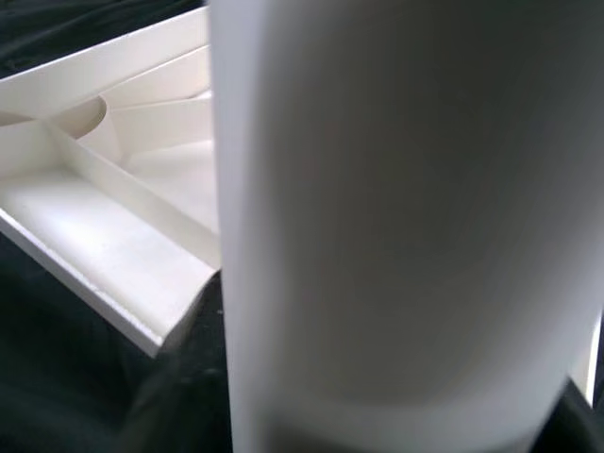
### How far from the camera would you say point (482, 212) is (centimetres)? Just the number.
5.5

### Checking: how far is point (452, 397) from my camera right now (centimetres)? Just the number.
6.8

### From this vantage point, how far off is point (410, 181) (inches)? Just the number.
2.1

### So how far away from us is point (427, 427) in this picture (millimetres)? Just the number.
70

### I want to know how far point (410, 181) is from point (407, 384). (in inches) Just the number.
1.4

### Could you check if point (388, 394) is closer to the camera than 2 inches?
No

